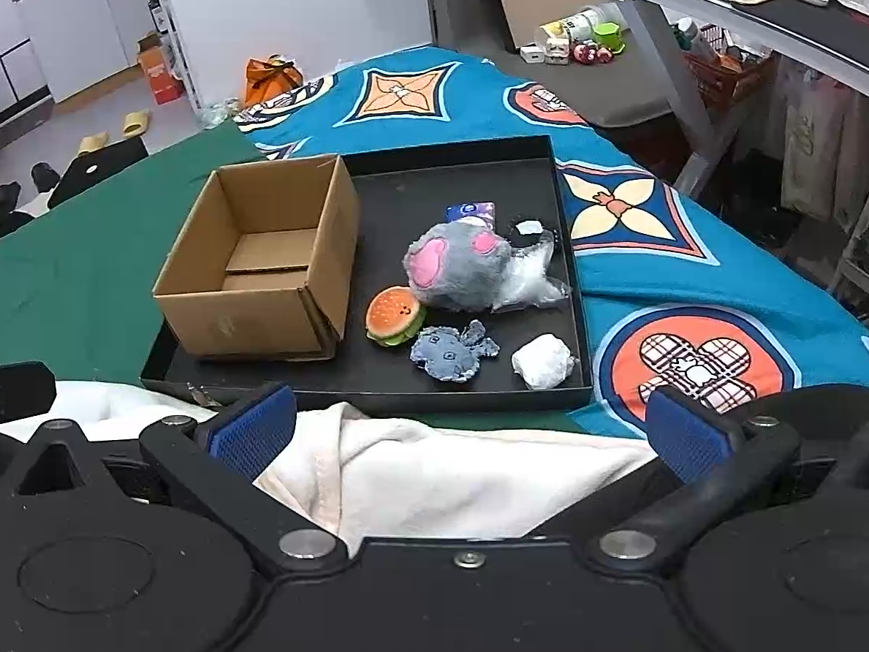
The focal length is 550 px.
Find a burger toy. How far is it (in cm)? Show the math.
Position in the image: (394, 315)
Opposite edges: (371, 339), (414, 296)
Apparent size = √((414 - 371)² + (339 - 296)²) = 61 px
True size ≈ 5.2 cm
Depth = focal length · true size / apparent size = 550 · 5.2 / 61 = 46.9 cm
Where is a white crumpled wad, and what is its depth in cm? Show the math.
Position in the image: (544, 362)
Opposite edges: (522, 379), (567, 346)
Apparent size = √((567 - 522)² + (379 - 346)²) = 56 px
True size ≈ 4.4 cm
Depth = focal length · true size / apparent size = 550 · 4.4 / 56 = 43.2 cm
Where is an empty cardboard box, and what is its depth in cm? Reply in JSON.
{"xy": [250, 315], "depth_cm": 40.2}
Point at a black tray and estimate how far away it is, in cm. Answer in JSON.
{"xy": [374, 388], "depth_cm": 42.9}
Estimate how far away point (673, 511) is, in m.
0.062
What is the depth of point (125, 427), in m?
0.327
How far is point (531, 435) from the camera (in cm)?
37.3
